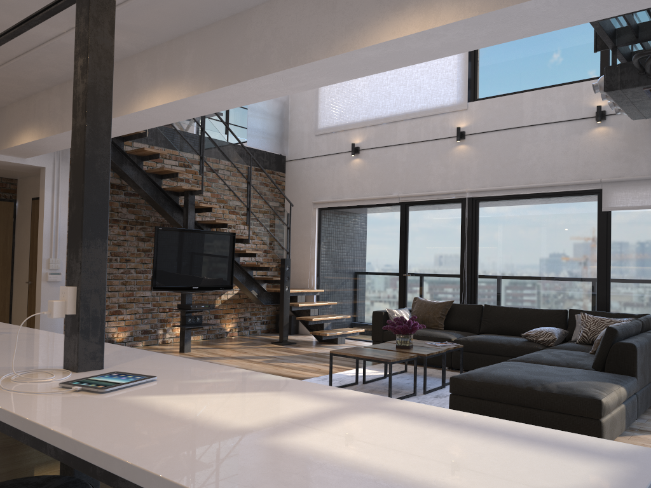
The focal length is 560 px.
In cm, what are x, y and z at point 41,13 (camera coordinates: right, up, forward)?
(-119, 100, 235)

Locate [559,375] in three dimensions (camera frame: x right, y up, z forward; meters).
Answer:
(1.61, -0.85, 3.89)

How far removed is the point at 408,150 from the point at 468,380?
15.5ft

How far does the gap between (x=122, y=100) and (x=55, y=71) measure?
82 centimetres

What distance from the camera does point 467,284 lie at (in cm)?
736

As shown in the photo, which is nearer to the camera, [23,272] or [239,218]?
[23,272]

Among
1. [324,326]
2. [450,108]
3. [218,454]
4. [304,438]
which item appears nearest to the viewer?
[218,454]

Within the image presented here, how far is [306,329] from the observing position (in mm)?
9059

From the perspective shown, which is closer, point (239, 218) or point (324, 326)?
point (324, 326)

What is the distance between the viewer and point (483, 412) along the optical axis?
12.4ft

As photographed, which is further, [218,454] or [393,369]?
[393,369]

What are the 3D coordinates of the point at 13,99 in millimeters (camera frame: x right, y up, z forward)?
(-3060, 1501, 5521)

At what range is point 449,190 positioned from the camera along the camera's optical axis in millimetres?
7491

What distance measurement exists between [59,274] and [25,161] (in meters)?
1.32

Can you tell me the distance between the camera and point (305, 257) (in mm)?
9135

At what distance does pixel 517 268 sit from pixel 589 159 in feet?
4.99

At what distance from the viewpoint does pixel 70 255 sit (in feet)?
6.54

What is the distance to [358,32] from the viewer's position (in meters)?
2.92

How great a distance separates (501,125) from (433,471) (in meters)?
6.70

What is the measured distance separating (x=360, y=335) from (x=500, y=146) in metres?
3.37

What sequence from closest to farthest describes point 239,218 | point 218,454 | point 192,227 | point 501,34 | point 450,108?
point 218,454 → point 501,34 → point 192,227 → point 450,108 → point 239,218

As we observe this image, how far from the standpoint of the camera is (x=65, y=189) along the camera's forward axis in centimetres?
660

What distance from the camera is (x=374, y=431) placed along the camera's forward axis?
4.33 ft
